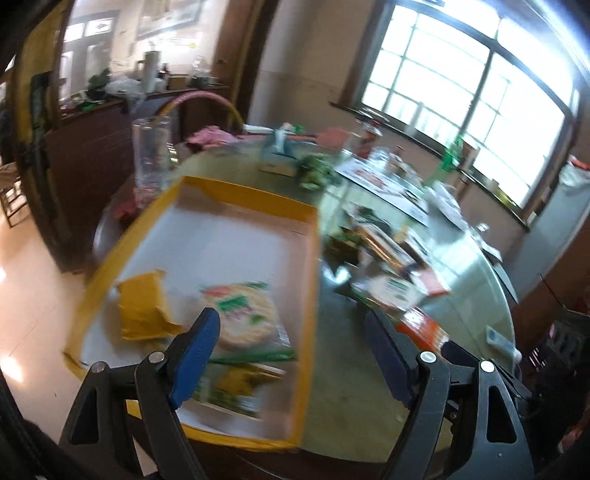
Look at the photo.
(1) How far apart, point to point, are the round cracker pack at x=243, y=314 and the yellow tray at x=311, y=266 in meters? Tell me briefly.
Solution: About 0.110 m apart.
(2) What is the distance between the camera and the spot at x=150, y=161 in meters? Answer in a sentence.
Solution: I'd say 0.348 m.
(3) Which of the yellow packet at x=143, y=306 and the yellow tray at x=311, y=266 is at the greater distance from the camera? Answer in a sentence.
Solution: The yellow tray is more distant.
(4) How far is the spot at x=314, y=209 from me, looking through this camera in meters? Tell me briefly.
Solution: Close to 0.321 m.
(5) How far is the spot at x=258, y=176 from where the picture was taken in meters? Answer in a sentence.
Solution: It's roughly 0.456 m from the lens.
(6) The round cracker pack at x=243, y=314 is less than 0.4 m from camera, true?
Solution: Yes
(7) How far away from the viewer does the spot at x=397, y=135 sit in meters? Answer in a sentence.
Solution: It's about 1.338 m away.
